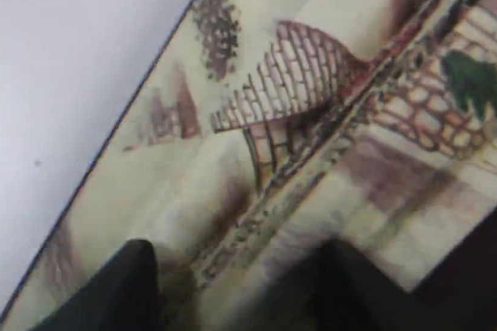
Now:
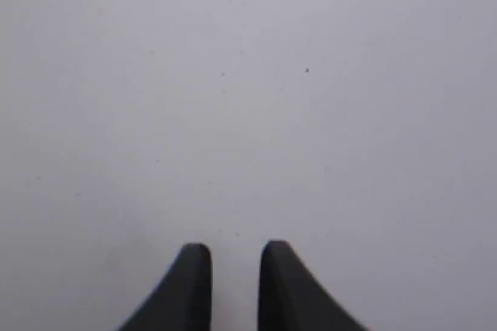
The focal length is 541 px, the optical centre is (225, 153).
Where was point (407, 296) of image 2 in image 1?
out of view
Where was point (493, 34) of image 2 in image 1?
out of view
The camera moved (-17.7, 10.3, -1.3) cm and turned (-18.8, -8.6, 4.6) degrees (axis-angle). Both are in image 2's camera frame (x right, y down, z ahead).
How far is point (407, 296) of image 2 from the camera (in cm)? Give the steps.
In image 1: out of view, so can't triangulate
Depth ≈ 17.8 cm
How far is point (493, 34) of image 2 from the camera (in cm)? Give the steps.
In image 1: out of view, so can't triangulate
Depth ≈ 15.3 cm
